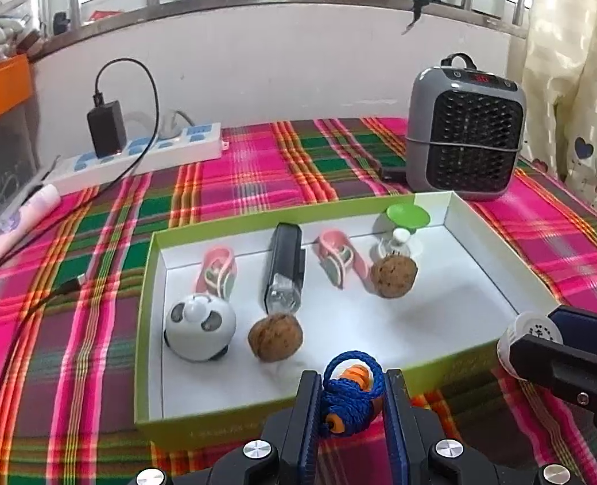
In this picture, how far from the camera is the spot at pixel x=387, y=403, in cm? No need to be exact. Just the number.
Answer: 9
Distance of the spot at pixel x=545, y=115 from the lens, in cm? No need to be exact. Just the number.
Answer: 58
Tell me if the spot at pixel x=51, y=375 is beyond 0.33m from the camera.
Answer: no
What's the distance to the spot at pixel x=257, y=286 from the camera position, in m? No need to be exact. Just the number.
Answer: 0.24
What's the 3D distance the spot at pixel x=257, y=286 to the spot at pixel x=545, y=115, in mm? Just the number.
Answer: 701
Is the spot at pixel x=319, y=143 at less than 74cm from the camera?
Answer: yes
